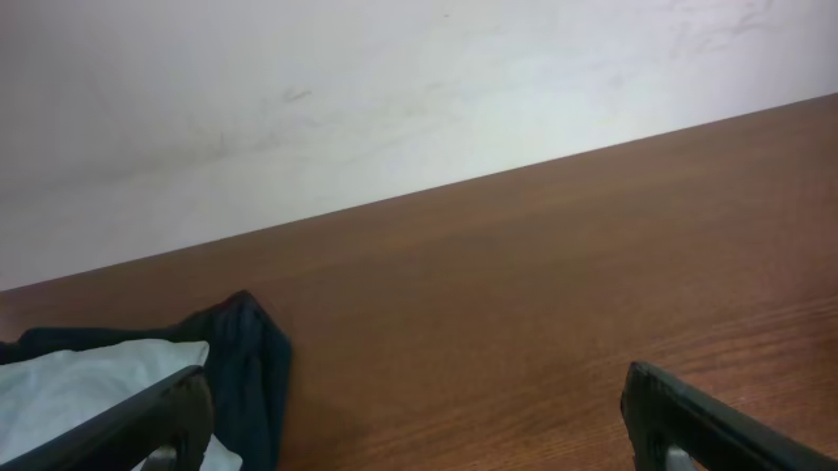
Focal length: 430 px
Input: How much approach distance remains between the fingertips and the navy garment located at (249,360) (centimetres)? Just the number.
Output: 18.2
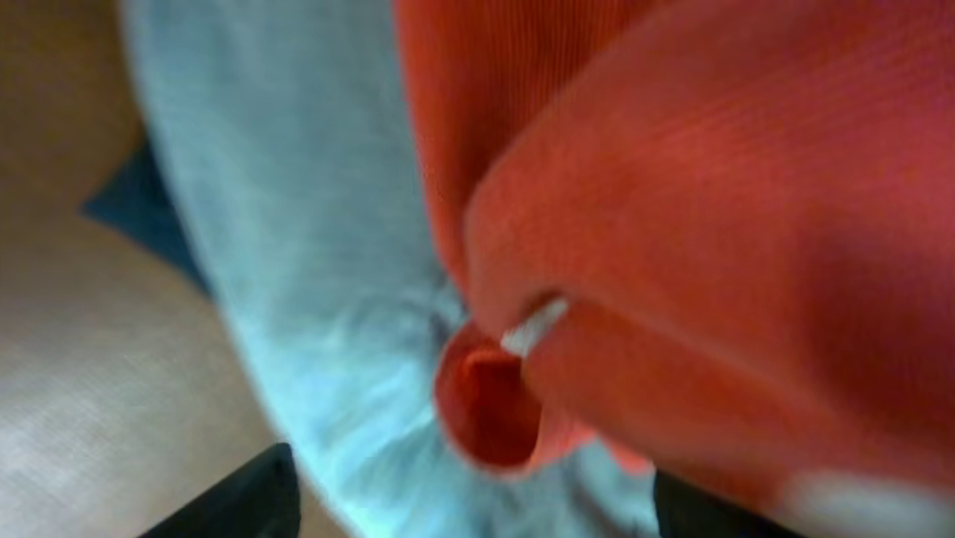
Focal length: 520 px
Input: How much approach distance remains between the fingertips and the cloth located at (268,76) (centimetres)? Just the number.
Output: 3.4
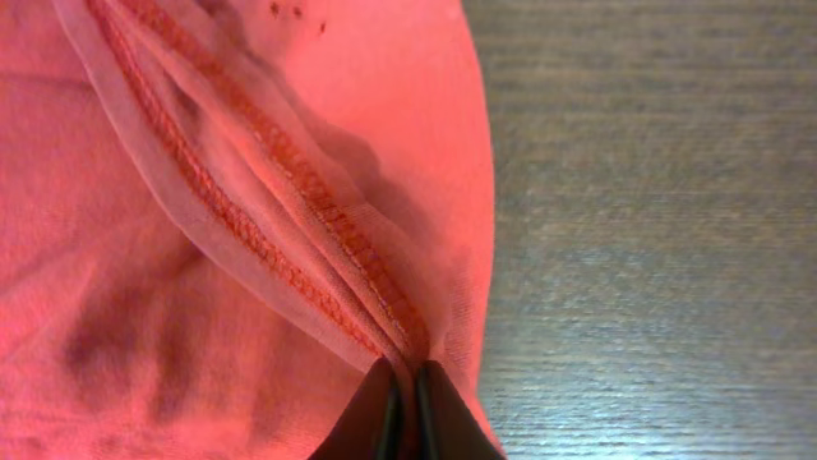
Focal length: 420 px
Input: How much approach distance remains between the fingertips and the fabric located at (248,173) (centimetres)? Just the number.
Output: 3.5
